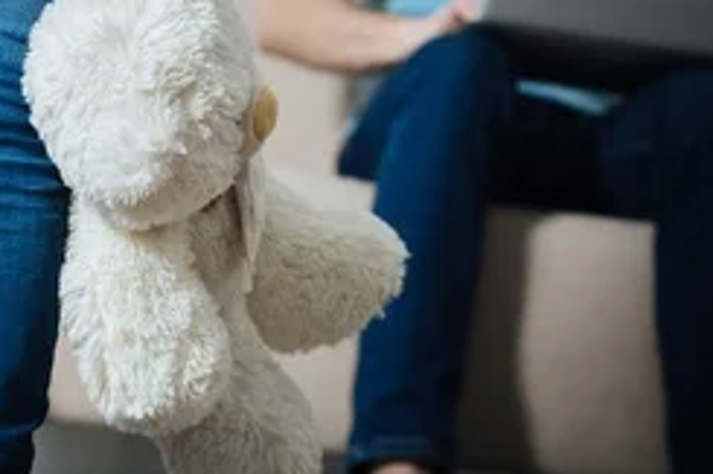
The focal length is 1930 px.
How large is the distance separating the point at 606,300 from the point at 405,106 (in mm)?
253

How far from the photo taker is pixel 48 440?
2721mm

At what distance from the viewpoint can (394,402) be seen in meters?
1.64

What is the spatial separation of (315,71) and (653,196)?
0.52 meters

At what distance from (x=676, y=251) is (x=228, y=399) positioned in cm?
77

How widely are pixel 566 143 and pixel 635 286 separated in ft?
0.56

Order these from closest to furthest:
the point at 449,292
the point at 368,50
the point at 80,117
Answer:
1. the point at 80,117
2. the point at 449,292
3. the point at 368,50

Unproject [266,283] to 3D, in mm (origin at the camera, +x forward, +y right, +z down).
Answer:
(1125, -52, 27)

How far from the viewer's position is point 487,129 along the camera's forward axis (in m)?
1.75

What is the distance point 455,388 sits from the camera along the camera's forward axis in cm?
166

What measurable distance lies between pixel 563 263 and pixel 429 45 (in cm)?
23

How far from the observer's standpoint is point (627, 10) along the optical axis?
1.77 meters

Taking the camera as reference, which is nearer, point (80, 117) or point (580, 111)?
point (80, 117)

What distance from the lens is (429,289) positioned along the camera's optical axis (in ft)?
5.45

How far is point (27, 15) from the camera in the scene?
3.23 feet

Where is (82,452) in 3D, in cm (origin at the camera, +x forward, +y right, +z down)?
(259, -37, 29)

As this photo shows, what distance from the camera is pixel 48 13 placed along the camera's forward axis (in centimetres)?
96

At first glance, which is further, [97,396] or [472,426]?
[472,426]

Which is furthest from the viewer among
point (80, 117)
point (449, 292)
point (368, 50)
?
point (368, 50)

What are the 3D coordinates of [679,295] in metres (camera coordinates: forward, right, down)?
(1.72, 0.28, 0.05)

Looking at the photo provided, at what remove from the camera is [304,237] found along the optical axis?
1.13 meters

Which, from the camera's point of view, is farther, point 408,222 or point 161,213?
point 408,222

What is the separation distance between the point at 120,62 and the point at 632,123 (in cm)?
97
